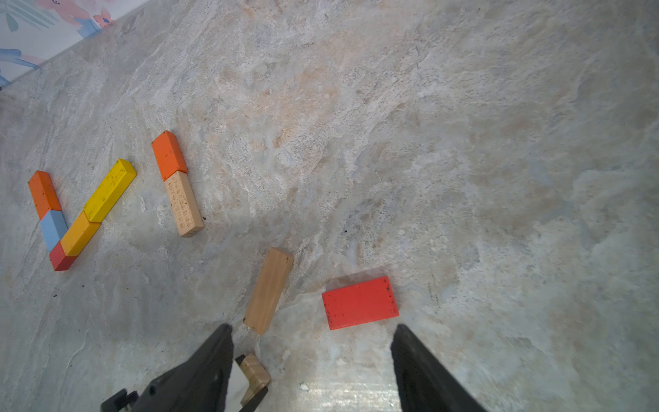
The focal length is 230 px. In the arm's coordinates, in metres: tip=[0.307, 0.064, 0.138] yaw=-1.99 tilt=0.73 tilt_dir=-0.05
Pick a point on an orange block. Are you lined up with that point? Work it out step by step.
Orange block: at (170, 160)
Spot straight below the gripper: (356, 296)
Gap right in the image ≈ -0.232 m
Gap up in the image ≈ 0.142 m
Image right, in the arm's axes = (cos(yaw), sin(yaw)) = (cos(-1.99), sin(-1.99)) = (-0.407, -0.913)
Image up, in the arm's axes = (-sin(yaw), cos(yaw)) = (0.913, -0.407)
Move = gap right · image right + gap up · image up = -0.232 · (-0.407, -0.913) + 0.142 · (0.913, -0.407) = (0.224, 0.154) m
Goal = tip + move = (0.307, 0.064) + (0.224, 0.154) = (0.531, 0.218) m
Length of the move = √(0.224² + 0.154²) = 0.272 m
Lined up (within 0.02 m)? 0.272 ≥ 0.02, so no
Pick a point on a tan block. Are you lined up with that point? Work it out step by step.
Tan block: at (188, 219)
Spot straight below the gripper: (356, 296)
Gap right in the image ≈ -0.193 m
Gap up in the image ≈ 0.070 m
Image right, in the arm's axes = (cos(yaw), sin(yaw)) = (cos(-1.99), sin(-1.99)) = (-0.407, -0.913)
Image up, in the arm's axes = (-sin(yaw), cos(yaw)) = (0.913, -0.407)
Move = gap right · image right + gap up · image up = -0.193 · (-0.407, -0.913) + 0.070 · (0.913, -0.407) = (0.142, 0.148) m
Goal = tip + move = (0.307, 0.064) + (0.142, 0.148) = (0.449, 0.212) m
Length of the move = √(0.142² + 0.148²) = 0.205 m
Lined up (within 0.02 m)? 0.205 ≥ 0.02, so no
